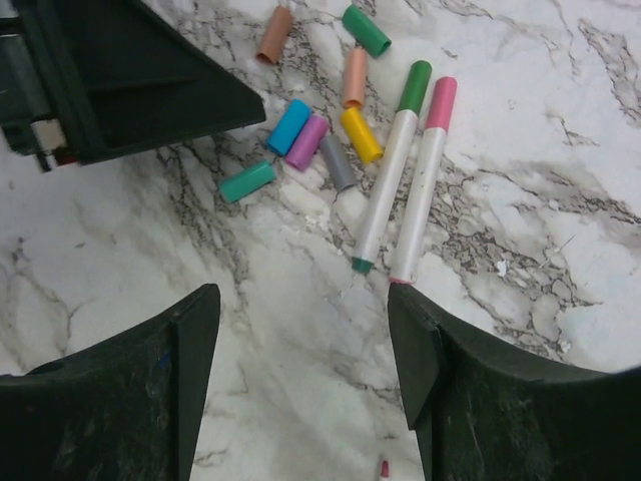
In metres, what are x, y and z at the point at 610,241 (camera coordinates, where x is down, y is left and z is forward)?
(-0.001, -0.162, 0.220)

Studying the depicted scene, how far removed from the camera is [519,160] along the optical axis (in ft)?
0.734

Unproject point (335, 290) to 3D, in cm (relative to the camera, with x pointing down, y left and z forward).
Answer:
(2.7, -0.7, 22.2)

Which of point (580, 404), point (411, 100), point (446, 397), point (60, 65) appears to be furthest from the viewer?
point (411, 100)

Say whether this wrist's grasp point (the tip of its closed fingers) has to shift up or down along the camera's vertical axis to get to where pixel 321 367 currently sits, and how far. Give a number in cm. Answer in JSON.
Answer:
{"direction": "down", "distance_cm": 5.1}

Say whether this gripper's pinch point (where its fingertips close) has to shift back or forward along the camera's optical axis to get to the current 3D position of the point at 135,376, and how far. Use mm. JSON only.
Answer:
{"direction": "back", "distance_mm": 70}

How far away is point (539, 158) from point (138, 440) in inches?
9.19

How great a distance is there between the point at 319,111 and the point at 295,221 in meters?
0.065

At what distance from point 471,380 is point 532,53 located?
0.227 m

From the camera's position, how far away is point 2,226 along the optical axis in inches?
8.97

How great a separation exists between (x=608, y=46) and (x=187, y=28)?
247mm

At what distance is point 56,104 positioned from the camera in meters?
0.125

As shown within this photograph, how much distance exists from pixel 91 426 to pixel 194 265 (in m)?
0.165

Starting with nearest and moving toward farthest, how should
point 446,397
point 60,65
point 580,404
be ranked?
point 580,404 → point 446,397 → point 60,65

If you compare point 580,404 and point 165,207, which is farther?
point 165,207

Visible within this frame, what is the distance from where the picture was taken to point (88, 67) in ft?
0.458

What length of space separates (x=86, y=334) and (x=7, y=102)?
0.143 m

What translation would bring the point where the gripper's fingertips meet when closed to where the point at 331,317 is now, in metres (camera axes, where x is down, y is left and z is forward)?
(0.023, -0.012, 0.072)

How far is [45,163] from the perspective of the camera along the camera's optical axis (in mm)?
142

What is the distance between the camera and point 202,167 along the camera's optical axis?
228mm

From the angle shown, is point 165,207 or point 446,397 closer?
point 446,397

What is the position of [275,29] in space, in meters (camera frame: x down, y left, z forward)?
(-0.120, 0.026, 0.220)

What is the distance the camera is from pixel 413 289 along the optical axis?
0.134 m

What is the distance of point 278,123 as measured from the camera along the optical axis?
0.218 m

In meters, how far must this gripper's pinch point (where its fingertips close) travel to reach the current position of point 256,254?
0.081

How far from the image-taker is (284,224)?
0.737ft
